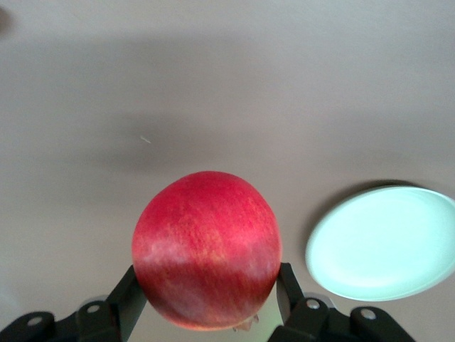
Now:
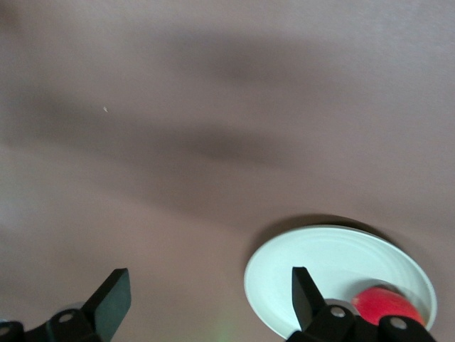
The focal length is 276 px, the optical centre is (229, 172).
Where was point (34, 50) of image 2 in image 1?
[53, 97]
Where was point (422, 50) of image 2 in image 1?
[430, 29]
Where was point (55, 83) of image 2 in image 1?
[81, 125]
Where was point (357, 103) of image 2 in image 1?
[383, 82]
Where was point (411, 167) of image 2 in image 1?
[430, 124]
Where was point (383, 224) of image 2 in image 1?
[413, 176]
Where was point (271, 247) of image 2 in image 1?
[325, 222]
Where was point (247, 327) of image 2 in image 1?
hidden
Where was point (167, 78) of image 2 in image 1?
[206, 95]
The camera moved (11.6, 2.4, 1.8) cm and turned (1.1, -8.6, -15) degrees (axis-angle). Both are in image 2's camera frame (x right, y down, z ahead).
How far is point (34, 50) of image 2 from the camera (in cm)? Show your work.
Match in image 1: (53, 97)
Lens distortion: small
Corrected for the turn = (53, 97) rotated by (-1.1, 8.6, 15) degrees = (129, 73)
Disparity in x = 129 - 34 = 95 px
Pixels from centre = 129 - 229 = -100 px
Depth = (focal length * move right - pixels from centre * move ahead) / disparity = (276 * 11.6 - (-100) * 1.8) / 95 = (3201.6 - (-180)) / 95 = 3381.6 / 95 = 35.6 cm
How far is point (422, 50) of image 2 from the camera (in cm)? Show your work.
Match in image 1: (430, 29)
Lens distortion: small
Corrected for the turn = (430, 29) rotated by (-1.1, 8.6, 15) degrees = (535, 86)
Disparity in x = 535 - 422 = 113 px
Pixels from centre = 535 - 229 = 306 px
Depth = (focal length * move right - pixels from centre * move ahead) / disparity = (276 * 11.6 - 306 * 1.8) / 113 = (3201.6 - 550.8) / 113 = 2650.8 / 113 = 23.5 cm
